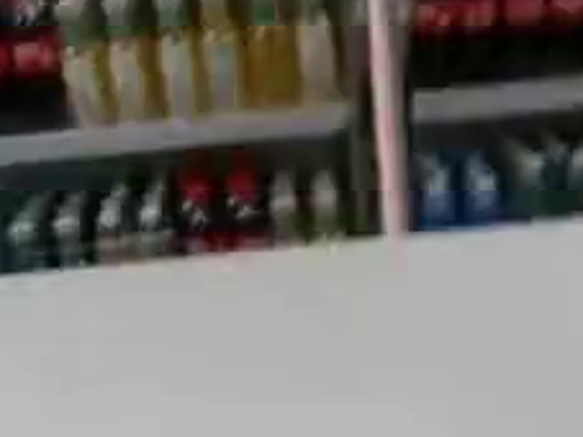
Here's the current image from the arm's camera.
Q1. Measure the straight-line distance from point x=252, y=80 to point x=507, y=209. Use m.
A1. Approx. 0.47 metres

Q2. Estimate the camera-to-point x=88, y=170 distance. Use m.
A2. Approx. 1.60 metres

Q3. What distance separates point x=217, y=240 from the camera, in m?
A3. Approx. 1.42 metres

